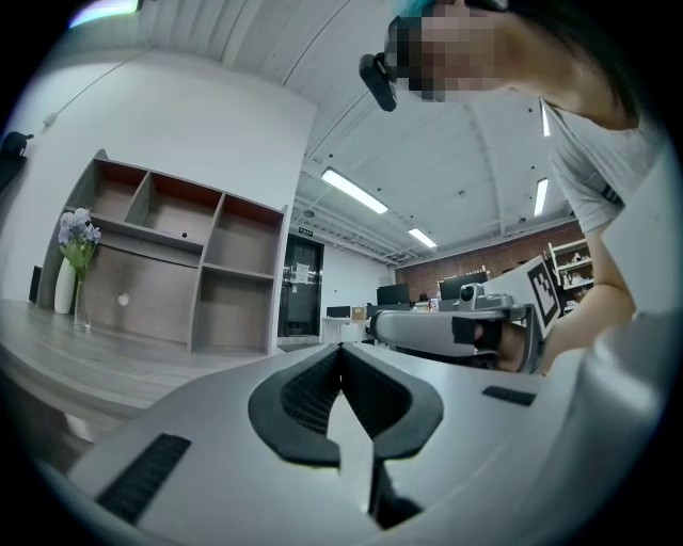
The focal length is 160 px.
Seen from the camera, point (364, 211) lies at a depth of 308.9 centimetres.
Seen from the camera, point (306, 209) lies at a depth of 276.3 centimetres.
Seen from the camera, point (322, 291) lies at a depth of 383.6 centimetres.
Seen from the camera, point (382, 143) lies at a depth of 169.1 centimetres.
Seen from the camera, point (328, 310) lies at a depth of 368.5 centimetres.
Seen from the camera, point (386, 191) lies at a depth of 253.9 centimetres.
